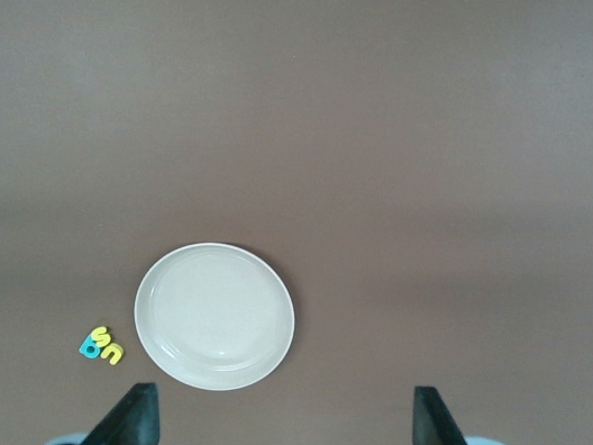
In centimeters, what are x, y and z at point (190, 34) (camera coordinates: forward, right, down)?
(49.3, -11.7, -20.8)

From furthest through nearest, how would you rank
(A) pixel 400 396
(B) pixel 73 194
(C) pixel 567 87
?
(A) pixel 400 396 > (B) pixel 73 194 > (C) pixel 567 87

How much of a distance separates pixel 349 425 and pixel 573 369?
12.24 inches

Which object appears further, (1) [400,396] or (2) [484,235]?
(1) [400,396]

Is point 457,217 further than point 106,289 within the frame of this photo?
No

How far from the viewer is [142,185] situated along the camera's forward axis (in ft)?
1.744

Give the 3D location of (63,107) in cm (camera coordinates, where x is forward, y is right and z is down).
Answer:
(51.6, -26.8, -13.2)

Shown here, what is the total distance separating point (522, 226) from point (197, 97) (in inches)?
16.45

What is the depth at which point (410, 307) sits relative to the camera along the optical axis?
0.547 meters

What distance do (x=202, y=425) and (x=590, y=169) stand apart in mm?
601

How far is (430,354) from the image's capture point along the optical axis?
55.9 centimetres

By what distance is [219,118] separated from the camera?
51.0 centimetres

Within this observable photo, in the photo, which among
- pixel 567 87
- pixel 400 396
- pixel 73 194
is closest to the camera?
pixel 567 87

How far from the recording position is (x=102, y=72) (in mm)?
506

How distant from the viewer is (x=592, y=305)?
0.534 meters

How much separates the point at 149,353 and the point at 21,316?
18.0 cm

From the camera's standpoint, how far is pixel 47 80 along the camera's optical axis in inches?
20.12

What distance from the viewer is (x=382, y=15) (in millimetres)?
478

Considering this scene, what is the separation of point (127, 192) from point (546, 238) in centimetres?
51.5

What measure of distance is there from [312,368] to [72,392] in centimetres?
33.2

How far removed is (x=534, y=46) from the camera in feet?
1.564

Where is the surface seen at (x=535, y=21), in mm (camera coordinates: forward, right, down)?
(471, 264, -222)
